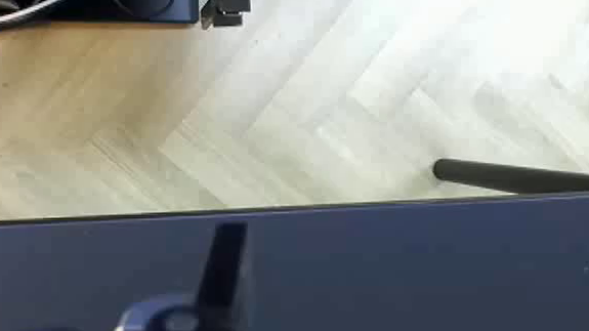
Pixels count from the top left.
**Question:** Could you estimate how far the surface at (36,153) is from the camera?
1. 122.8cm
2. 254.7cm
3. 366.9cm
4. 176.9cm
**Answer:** 1. 122.8cm

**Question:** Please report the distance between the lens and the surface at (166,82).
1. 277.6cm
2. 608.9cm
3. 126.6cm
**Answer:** 3. 126.6cm

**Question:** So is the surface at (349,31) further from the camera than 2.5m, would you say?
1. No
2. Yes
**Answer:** 1. No

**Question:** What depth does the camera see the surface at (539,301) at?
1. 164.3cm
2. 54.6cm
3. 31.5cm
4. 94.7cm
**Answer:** 2. 54.6cm

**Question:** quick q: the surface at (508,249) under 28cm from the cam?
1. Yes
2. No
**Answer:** 2. No

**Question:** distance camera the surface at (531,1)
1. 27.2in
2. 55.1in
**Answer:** 2. 55.1in

